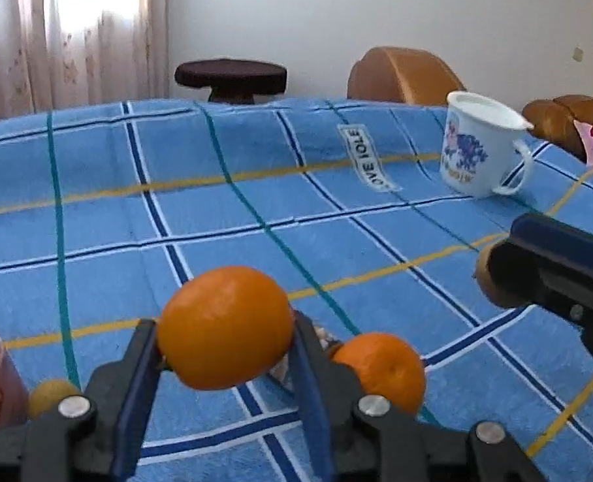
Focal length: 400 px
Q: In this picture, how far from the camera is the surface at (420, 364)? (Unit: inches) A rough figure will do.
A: 7 inches
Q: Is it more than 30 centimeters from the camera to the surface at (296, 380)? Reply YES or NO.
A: NO
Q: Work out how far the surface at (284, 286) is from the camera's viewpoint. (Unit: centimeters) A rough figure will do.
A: 25 centimeters
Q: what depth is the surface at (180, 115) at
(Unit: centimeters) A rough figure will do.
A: 36 centimeters
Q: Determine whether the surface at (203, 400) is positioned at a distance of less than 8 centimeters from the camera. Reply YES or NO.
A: NO
